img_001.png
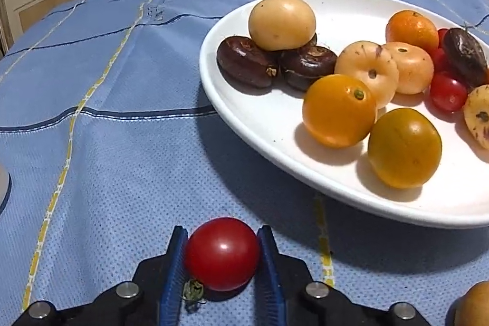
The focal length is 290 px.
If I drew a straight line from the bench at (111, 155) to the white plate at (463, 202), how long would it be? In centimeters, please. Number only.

20.4

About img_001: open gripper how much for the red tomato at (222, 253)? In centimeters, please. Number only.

3.0

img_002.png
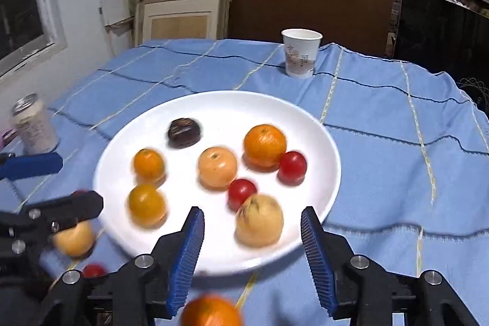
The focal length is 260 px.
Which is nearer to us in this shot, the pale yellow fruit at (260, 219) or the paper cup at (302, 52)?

pale yellow fruit

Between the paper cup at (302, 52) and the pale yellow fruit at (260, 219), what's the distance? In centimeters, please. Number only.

33.7

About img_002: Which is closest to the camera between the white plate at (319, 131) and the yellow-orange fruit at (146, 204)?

yellow-orange fruit

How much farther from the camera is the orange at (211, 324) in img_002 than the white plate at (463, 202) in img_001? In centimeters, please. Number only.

2.2

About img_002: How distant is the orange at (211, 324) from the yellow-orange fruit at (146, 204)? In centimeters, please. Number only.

11.7

